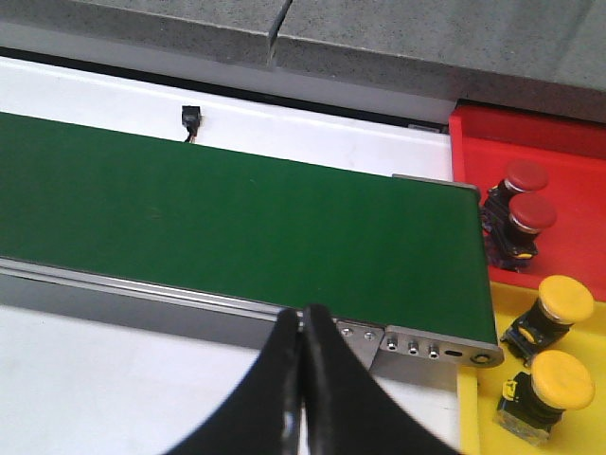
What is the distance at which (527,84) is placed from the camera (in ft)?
1.635

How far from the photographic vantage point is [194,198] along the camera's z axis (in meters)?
0.379

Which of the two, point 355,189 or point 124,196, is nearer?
point 124,196

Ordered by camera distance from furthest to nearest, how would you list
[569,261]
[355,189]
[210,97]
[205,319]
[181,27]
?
[210,97] > [181,27] > [569,261] > [355,189] > [205,319]

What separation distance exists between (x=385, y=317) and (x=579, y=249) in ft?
0.846

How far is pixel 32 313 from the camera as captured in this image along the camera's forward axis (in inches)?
14.93

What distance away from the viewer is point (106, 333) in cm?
37.3

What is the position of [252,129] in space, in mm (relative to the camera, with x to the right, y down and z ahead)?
(-57, -103, 553)

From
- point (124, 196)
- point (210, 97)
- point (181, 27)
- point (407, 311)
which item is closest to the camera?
point (407, 311)

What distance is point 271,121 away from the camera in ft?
1.853

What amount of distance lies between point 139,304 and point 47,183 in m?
0.129

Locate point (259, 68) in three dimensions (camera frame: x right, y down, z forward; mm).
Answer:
(-48, -176, 558)

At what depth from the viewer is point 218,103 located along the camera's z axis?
580 millimetres

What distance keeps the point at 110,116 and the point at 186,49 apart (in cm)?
11.8

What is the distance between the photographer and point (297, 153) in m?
0.531

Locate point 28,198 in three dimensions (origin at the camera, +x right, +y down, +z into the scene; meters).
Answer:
(-0.211, -0.014, 0.366)

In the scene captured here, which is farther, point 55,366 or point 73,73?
point 73,73

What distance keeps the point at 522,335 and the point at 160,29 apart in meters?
0.478

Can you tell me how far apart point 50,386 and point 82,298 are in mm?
66

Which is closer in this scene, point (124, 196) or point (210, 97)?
point (124, 196)

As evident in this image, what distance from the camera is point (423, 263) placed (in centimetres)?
35.4

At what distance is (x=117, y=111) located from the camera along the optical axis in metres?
0.559

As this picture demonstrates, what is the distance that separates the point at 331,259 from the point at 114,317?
0.581 feet
